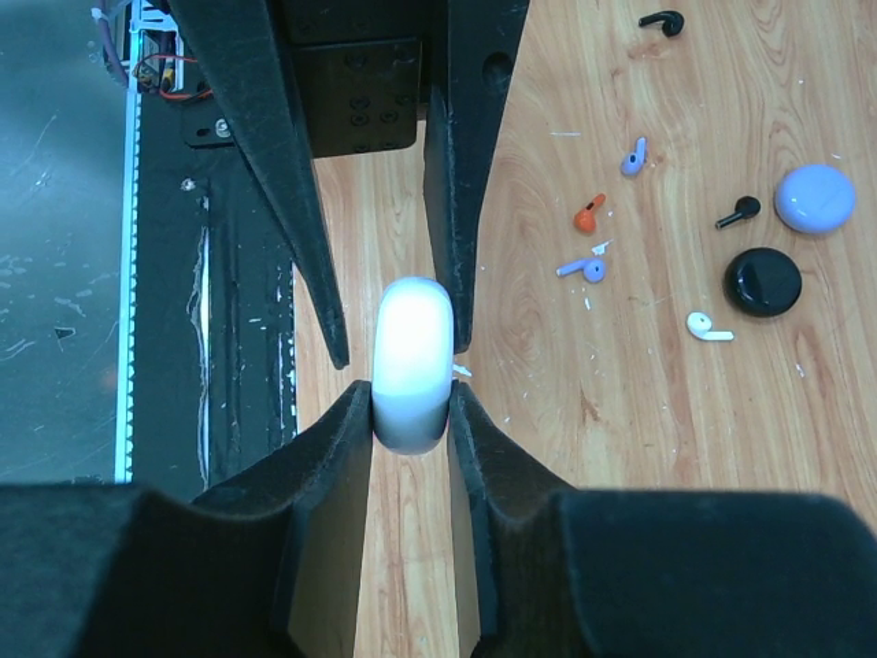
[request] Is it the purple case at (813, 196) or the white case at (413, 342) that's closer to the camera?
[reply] white case
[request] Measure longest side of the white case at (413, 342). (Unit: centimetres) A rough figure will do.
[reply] 5
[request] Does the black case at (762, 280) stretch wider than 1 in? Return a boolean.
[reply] true
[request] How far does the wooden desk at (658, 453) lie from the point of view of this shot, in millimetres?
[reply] 360
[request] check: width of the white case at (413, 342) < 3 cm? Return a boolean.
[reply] true
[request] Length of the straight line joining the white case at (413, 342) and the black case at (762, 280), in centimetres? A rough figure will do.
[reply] 32
